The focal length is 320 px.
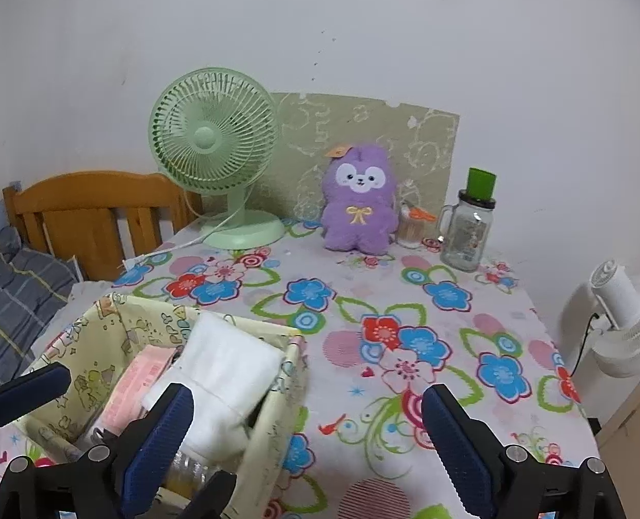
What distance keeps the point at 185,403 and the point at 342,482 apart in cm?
18.5

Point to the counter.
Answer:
[412,412]

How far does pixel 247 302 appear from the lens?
0.432 m

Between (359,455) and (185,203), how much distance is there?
0.672 m

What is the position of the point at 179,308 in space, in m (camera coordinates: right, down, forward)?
(-0.120, 0.040, 0.249)

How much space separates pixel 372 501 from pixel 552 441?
221 mm

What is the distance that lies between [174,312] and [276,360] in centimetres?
11.3

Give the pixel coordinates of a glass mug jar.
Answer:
(466, 233)

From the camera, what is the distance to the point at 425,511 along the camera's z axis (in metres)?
0.186

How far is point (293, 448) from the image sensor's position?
240 millimetres

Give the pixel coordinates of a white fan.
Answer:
(627,320)

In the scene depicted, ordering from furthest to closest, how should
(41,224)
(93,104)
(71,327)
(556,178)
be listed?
1. (41,224)
2. (93,104)
3. (556,178)
4. (71,327)

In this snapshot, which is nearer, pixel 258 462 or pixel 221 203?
pixel 258 462

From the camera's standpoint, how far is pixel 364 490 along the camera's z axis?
0.672 ft

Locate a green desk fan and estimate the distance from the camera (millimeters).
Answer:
[217,156], 463 millimeters

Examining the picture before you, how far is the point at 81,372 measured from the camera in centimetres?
21.1

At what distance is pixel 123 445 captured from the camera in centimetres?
6.5

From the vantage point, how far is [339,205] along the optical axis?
0.580 metres

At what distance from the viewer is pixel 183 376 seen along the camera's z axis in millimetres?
186

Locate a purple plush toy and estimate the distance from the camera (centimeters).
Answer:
(360, 208), 56.8 centimeters

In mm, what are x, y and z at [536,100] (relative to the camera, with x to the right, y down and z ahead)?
(473, -371, 510)

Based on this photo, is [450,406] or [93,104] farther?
[93,104]
